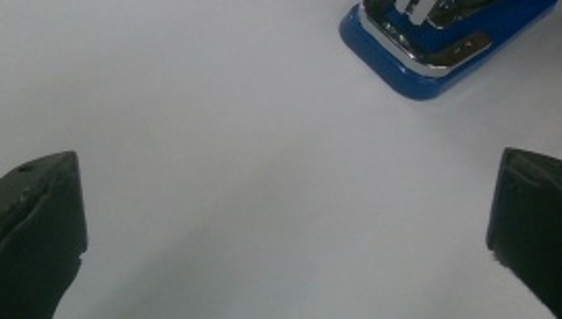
From the lens, the stapler @ (444, 48) is about 20 centimeters away.
The estimated distance from the stapler @ (444, 48) to the spot at (50, 162) is 18 centimeters.
A string stretched from the spot at (513, 206) to the spot at (382, 54) would measure 13 centimeters.
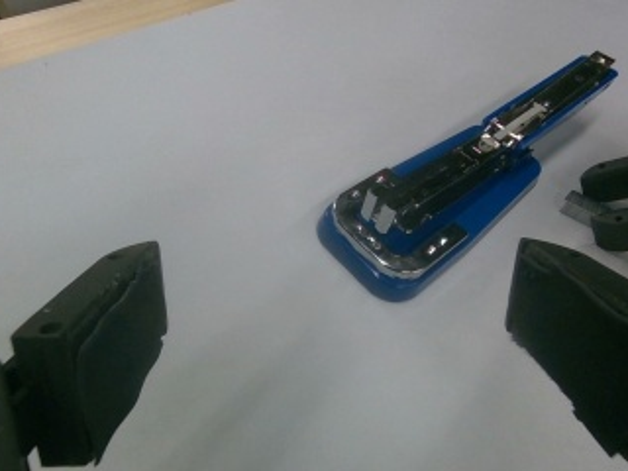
From the lens, the stapler @ (458, 187) is about 21 centimeters away.
The estimated distance from the stapler @ (458, 187) to the spot at (481, 387) is 9 centimeters.
A string stretched from the spot at (230, 260) to the spot at (385, 120) would measure 14 centimeters.
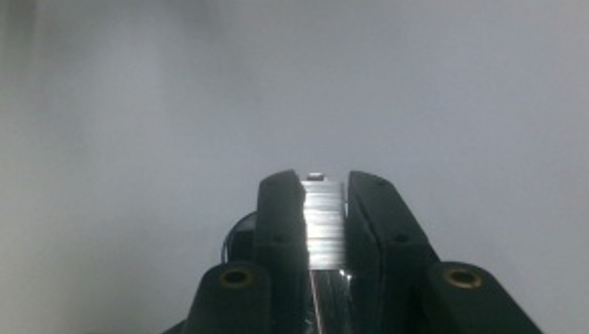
From the lens, the bright metal strip @ (320, 228) is about 9 centimeters away.
The estimated distance from the spot at (513, 188) to the bright metal strip @ (320, 228) is 11 centimeters.
A string stretched from the spot at (384, 3) to the spot at (521, 198) would measure 13 centimeters.
